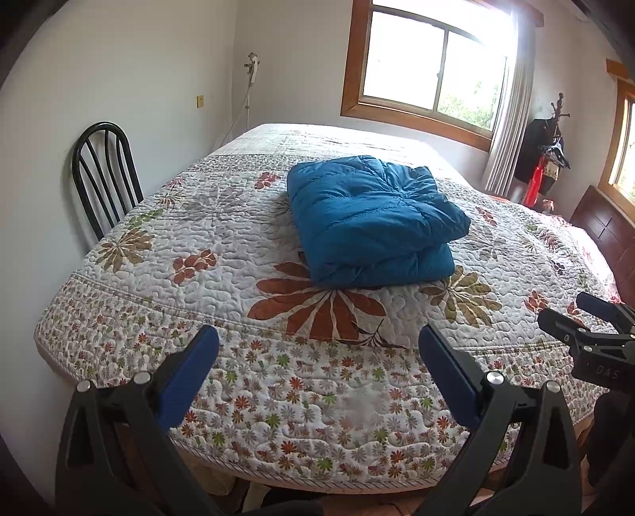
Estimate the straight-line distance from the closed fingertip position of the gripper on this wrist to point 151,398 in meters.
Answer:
0.09

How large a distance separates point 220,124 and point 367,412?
2156mm

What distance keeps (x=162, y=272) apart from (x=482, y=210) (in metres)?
0.78

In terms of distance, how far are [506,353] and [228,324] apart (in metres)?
0.35

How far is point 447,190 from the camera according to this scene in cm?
66.4

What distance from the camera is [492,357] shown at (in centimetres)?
22.7

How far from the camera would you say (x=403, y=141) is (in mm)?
1183

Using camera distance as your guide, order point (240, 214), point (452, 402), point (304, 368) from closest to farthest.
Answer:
point (452, 402) → point (304, 368) → point (240, 214)

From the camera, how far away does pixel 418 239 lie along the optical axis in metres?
0.27

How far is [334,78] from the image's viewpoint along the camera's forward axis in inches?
63.35

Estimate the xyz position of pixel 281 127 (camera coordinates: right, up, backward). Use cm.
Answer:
(-21.3, 75.4, -122.0)

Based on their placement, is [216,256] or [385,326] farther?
[216,256]

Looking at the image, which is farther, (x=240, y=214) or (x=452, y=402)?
(x=240, y=214)

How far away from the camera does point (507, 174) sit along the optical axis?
1.71 metres

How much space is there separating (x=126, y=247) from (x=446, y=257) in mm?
551

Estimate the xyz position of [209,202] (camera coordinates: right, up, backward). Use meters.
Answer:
(-0.248, 0.134, -0.505)

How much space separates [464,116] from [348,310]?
244.0 centimetres

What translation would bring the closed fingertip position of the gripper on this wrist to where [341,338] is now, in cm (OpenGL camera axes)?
(2.3, -4.6, -11.6)

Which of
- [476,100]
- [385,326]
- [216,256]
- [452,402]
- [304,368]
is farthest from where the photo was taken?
[476,100]

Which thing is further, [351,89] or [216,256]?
[351,89]

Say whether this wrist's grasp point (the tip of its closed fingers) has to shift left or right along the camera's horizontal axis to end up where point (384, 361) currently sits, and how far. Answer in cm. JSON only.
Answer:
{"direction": "right", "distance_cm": 6.6}

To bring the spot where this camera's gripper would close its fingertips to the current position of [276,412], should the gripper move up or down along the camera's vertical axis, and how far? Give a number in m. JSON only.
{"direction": "down", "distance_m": 0.096}

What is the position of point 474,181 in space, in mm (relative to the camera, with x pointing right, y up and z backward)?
(1528, 786, -1961)

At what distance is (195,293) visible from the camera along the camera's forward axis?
0.924 feet

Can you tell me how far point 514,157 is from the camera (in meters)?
1.59

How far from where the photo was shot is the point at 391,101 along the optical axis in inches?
69.43

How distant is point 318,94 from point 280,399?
2.15 metres
